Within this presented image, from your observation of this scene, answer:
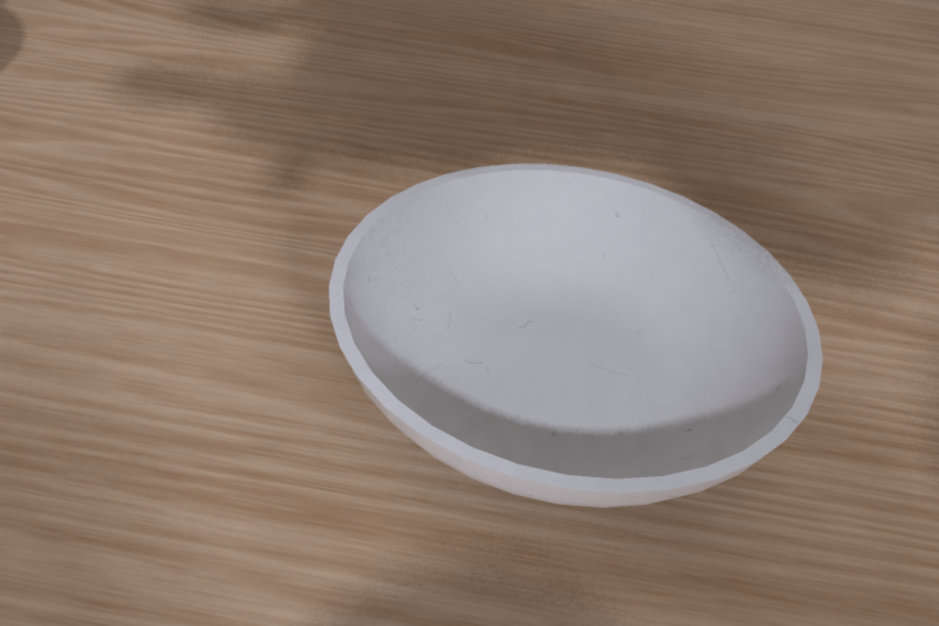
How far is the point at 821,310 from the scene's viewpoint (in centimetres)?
23.9

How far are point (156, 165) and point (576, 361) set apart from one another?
0.466 feet

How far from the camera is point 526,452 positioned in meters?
0.187

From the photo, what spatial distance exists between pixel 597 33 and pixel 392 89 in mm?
103

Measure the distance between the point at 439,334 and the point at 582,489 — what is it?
7.0 cm

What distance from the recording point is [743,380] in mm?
197

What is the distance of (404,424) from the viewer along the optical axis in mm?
161

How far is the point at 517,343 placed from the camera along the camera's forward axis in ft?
0.696

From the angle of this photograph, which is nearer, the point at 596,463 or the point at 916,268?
the point at 596,463

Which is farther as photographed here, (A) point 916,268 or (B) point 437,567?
(A) point 916,268

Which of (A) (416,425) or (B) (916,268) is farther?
(B) (916,268)

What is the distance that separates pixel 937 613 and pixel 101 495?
0.544ft

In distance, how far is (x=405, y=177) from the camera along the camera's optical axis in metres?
0.270

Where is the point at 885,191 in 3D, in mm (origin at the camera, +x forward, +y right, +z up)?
(290, 137, 40)

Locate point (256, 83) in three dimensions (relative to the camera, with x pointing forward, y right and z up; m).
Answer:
(0.306, -0.074, 0.080)

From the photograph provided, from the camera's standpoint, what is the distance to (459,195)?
8.79 inches

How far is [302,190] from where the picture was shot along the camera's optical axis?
26.0 centimetres

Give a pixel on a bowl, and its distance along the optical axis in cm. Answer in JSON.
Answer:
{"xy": [574, 334], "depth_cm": 21.7}
